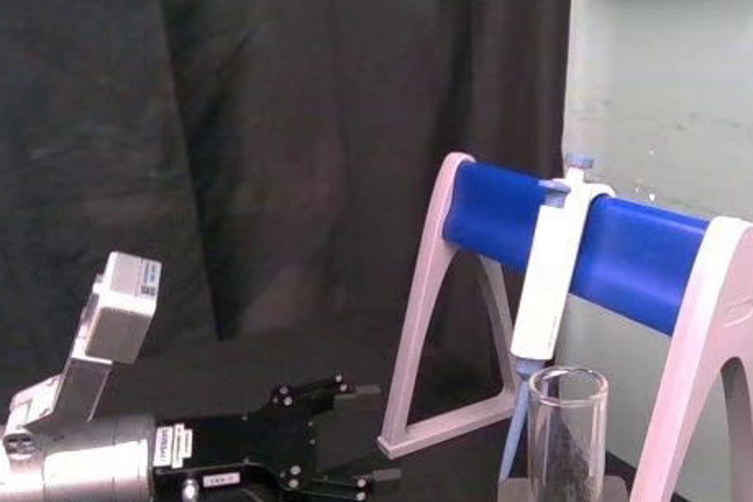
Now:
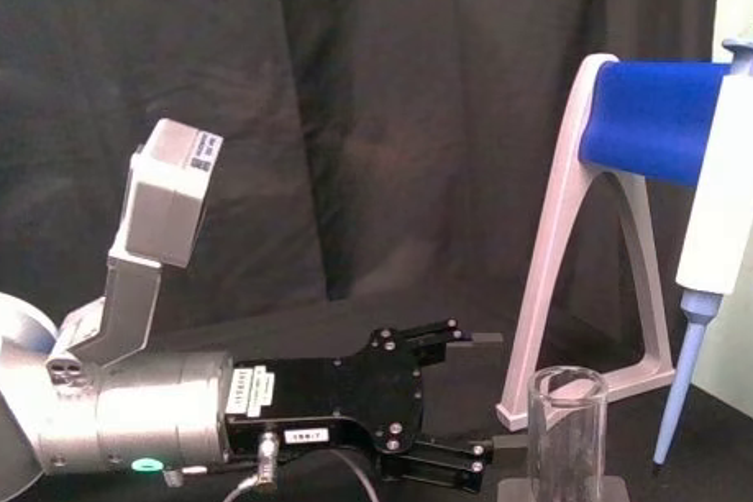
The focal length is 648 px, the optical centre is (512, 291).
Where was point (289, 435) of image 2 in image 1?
[207, 480]
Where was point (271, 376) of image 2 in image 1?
[189, 432]
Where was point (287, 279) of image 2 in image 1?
[177, 322]
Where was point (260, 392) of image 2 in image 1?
[181, 447]
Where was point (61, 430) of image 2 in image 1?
[12, 490]
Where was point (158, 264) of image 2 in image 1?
[110, 362]
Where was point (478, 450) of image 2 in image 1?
[361, 483]
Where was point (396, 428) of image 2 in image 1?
[295, 470]
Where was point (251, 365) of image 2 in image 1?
[171, 423]
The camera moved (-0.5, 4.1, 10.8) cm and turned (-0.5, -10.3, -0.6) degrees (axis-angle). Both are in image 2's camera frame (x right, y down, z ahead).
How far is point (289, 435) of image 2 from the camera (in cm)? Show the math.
Match in image 1: (207, 480)
Lens distortion: small
Without the rotation = (207, 480) rotated by (0.5, 10.3, 0.6) degrees = (338, 460)
Disparity in x = 338 - 289 = 49 px
Pixels from centre = 338 - 512 = -174 px
Depth = (focal length · move right - pixels from centre · move ahead) / disparity = (648 · (-0.5) - (-174) · 10.8) / 49 = (-324 - (-1879.2)) / 49 = 1555.2 / 49 = 31.7 cm
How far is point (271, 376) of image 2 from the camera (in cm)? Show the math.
Match in image 1: (189, 432)
Lens distortion: small
Without the rotation = (189, 432) rotated by (0.5, 10.3, 0.6) degrees = (323, 414)
Disparity in x = 323 - 271 = 52 px
Pixels from centre = 323 - 512 = -189 px
Depth = (focal length · move right - pixels from centre · move ahead) / disparity = (648 · (-0.5) - (-189) · 10.8) / 52 = (-324 - (-2041.2)) / 52 = 1717.2 / 52 = 33.0 cm
